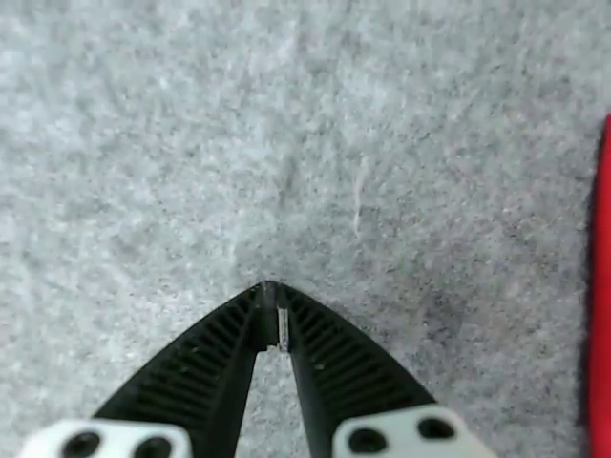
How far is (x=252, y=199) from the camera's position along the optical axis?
4.41 inches

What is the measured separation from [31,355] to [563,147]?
15.4 centimetres

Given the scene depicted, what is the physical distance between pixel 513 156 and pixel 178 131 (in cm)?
8.6

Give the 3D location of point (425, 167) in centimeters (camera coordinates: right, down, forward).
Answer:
(3.4, -1.5, 11.3)

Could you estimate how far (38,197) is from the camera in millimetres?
109

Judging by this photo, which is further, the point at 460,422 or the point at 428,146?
the point at 428,146

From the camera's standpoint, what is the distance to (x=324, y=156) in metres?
0.110

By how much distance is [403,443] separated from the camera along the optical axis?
0.072 meters

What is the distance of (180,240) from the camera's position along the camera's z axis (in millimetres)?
114

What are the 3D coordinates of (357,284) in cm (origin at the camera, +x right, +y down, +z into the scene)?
(1.7, 1.7, 11.9)

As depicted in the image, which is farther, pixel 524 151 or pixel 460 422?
pixel 524 151

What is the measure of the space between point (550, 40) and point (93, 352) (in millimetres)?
144

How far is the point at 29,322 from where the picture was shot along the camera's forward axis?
0.118 m

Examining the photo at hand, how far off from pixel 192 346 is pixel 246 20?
76 mm

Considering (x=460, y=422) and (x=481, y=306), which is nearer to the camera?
(x=460, y=422)

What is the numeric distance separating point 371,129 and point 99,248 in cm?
7.6

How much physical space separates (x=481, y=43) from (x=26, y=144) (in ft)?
0.372

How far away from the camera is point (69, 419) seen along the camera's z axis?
125 millimetres

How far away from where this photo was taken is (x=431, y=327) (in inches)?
4.85

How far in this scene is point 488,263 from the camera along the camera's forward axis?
0.119 meters

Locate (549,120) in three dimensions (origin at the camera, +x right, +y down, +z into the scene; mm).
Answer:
(65, -26, 112)
